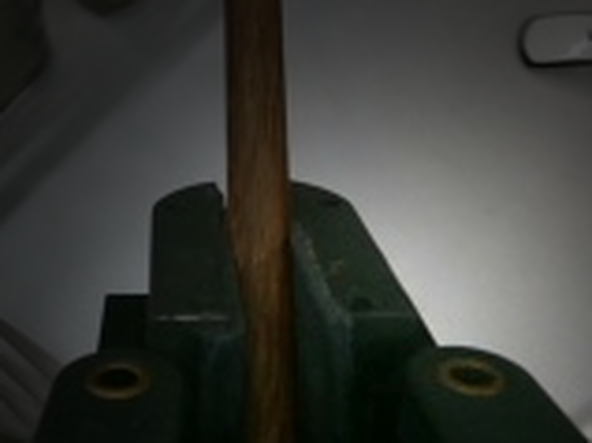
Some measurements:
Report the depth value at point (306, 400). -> Approximately 8.5 cm
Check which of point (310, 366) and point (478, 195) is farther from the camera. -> Point (478, 195)
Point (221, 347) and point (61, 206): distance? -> Approximately 15.0 cm
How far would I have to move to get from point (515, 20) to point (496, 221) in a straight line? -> Approximately 6.6 cm
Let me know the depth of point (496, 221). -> Approximately 23.4 cm
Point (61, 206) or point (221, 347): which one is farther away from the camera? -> Point (61, 206)
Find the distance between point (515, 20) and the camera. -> Approximately 25.5 cm
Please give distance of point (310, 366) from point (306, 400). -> Approximately 0.4 cm
